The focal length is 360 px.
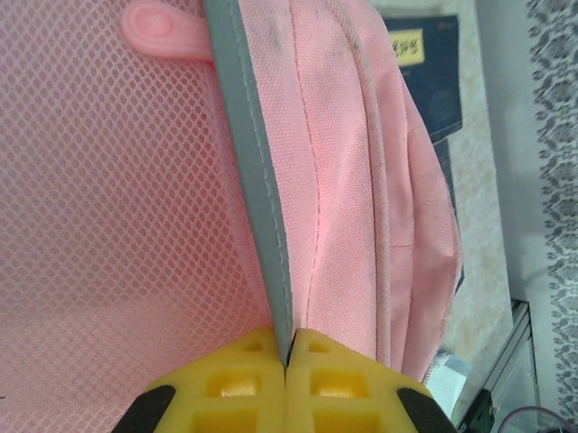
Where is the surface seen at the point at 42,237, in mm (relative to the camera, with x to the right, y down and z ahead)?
(-60, 5, 88)

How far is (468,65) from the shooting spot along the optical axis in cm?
46.1

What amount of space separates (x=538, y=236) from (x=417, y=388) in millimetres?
677

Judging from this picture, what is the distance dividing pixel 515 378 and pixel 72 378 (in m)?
0.761

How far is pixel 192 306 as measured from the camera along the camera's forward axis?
0.334ft

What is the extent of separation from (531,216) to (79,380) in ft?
2.271

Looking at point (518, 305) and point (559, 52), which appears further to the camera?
point (518, 305)

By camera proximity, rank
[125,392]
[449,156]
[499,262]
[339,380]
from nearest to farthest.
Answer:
[339,380] < [125,392] < [449,156] < [499,262]

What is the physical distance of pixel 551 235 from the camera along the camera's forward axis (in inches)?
22.99

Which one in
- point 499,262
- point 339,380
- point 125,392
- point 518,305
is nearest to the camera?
point 339,380

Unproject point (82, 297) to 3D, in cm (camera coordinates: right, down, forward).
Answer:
(-5.3, 2.0, 9.3)

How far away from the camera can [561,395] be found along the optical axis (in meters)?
0.693

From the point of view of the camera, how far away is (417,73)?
0.365 metres

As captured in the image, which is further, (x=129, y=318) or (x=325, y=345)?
(x=129, y=318)

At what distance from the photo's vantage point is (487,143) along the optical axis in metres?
0.510

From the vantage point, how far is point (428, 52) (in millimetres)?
375

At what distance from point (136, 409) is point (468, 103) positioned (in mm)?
523

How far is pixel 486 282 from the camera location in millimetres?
530

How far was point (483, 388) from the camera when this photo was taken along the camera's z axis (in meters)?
0.544

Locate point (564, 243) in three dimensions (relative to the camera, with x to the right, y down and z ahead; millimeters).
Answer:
(460, 39, 575)

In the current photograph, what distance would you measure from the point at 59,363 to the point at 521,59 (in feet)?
2.132

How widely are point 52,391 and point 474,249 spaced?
0.524 metres

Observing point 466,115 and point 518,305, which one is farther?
point 518,305
